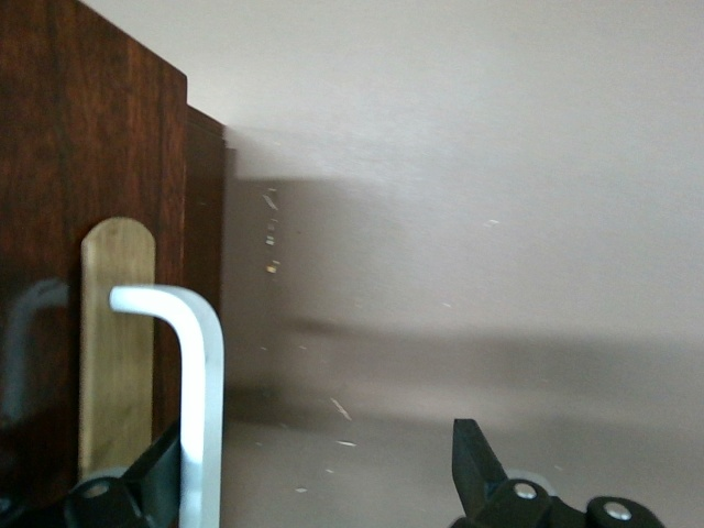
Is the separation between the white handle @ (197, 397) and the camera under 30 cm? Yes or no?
Yes
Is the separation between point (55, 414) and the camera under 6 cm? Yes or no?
No
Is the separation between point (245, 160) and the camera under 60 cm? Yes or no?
Yes
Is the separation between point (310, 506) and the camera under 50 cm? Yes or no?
Yes
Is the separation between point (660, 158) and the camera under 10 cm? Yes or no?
No
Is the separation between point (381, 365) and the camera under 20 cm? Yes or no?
No
